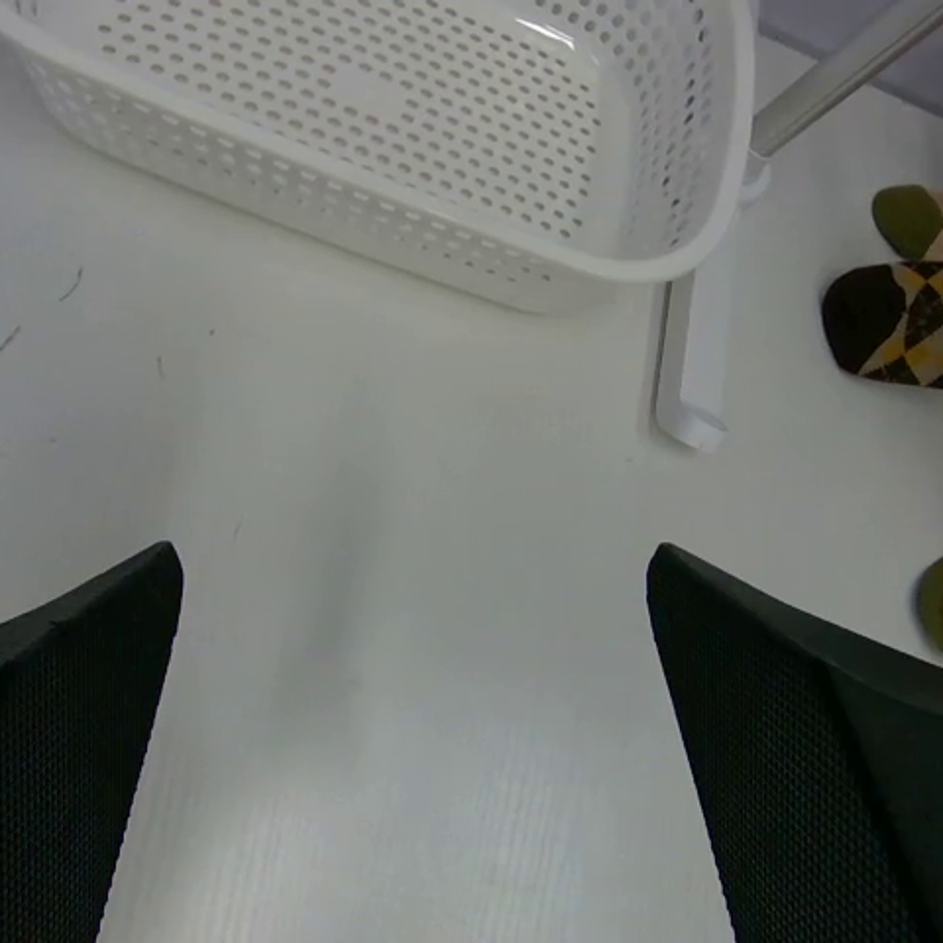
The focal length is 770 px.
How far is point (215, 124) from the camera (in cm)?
29.6
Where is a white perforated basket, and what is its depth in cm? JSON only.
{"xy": [533, 156], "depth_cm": 43.6}
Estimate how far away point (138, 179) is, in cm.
36.5
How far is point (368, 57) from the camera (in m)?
0.420
